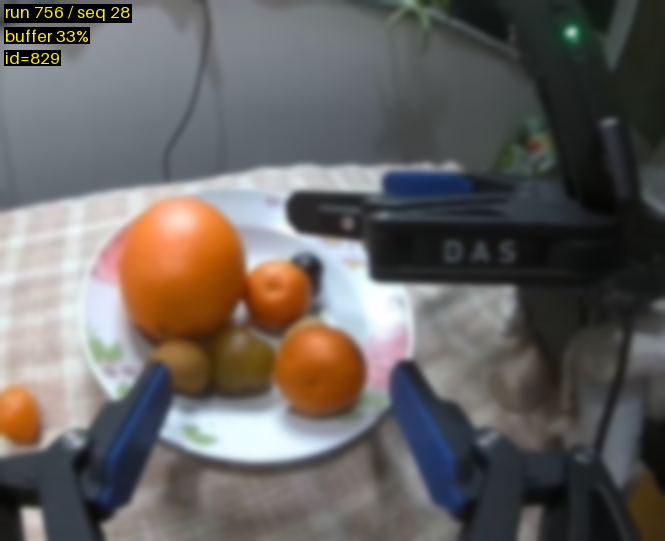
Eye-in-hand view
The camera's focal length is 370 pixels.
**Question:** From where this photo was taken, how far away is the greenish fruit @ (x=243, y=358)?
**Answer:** About 15.7 cm

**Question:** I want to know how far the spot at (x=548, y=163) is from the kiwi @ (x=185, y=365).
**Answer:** About 80.8 cm

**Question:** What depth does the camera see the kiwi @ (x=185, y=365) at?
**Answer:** About 14.1 cm

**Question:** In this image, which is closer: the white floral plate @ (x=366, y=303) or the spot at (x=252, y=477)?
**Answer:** The spot at (x=252, y=477)

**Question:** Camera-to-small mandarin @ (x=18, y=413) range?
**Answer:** About 11.0 cm

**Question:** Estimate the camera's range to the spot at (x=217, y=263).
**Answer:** About 15.5 cm

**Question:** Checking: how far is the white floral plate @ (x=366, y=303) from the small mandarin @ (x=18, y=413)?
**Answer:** About 19.8 cm

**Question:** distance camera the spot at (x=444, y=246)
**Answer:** About 9.8 cm

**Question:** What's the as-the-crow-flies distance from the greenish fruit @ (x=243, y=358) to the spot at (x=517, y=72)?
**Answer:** About 75.2 cm

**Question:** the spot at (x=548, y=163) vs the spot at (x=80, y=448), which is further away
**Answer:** The spot at (x=548, y=163)

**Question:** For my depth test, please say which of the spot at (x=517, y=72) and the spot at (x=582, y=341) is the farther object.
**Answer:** The spot at (x=517, y=72)

